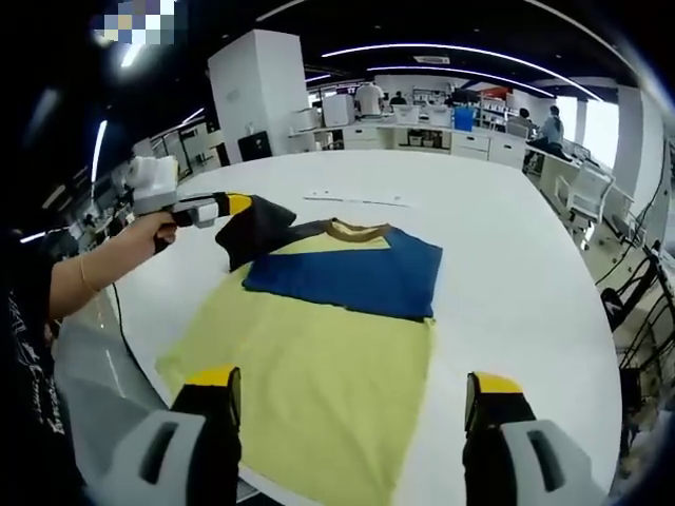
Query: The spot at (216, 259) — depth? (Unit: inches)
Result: 16.6 in or so.
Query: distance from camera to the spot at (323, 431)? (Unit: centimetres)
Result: Approximately 17.6 cm.
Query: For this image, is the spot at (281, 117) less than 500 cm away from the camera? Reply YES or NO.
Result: YES
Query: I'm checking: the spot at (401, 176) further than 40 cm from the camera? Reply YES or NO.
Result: YES
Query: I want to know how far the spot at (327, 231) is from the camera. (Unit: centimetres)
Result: Close to 43.5 cm.
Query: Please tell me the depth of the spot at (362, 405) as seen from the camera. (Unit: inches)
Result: It's roughly 7.7 in from the lens.
